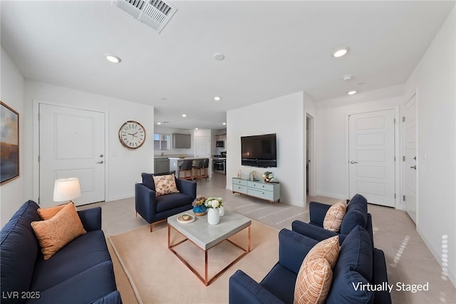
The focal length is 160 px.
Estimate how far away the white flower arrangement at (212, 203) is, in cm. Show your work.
Edges: (204, 202), (222, 202)
Physical size ≈ 20.6 cm
Apparent size = 222 − 204 = 18 px
Distance = focal length × physical size ÷ apparent size = 160 × 20.6 ÷ 18 = 183.1 cm
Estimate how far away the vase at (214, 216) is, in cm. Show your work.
Edges: (213, 208), (213, 225)
Physical size ≈ 20.0 cm
Apparent size = 225 − 208 = 17 px
Distance = focal length × physical size ÷ apparent size = 160 × 20.0 ÷ 17 = 188.2 cm
